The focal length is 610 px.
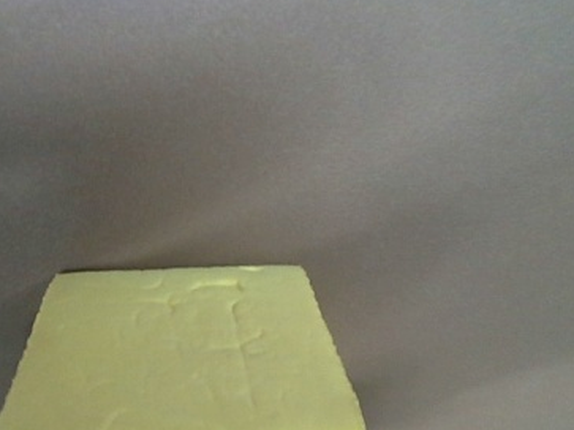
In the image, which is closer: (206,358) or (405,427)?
(206,358)

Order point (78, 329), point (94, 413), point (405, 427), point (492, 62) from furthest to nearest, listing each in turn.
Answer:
1. point (405, 427)
2. point (492, 62)
3. point (78, 329)
4. point (94, 413)

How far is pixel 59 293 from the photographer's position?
0.134 m

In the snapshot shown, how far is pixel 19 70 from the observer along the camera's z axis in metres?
0.124

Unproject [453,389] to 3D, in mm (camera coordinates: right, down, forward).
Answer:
(46, 49, 178)

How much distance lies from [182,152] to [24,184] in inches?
1.45

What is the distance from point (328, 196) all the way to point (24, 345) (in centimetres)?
8.6

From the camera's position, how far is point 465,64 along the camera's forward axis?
0.460 ft

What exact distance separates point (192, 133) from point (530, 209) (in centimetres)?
8.5

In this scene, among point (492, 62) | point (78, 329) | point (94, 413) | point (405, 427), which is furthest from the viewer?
point (405, 427)

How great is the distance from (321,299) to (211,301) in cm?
3.6

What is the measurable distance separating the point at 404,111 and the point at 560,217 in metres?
0.051

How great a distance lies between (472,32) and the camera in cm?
13.8

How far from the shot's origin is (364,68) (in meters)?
0.137

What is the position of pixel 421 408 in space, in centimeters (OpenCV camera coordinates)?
(3.8, 5.5, 17.9)

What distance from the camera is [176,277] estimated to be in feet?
0.469

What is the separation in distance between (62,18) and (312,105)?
0.184ft

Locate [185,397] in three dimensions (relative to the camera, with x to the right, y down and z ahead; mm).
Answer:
(-18, 32, 105)

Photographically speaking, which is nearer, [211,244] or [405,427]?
[211,244]

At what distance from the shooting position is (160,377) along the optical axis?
10.9cm

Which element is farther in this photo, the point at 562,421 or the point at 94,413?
the point at 562,421

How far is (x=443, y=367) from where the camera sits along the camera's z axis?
0.174 meters

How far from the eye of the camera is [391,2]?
132mm
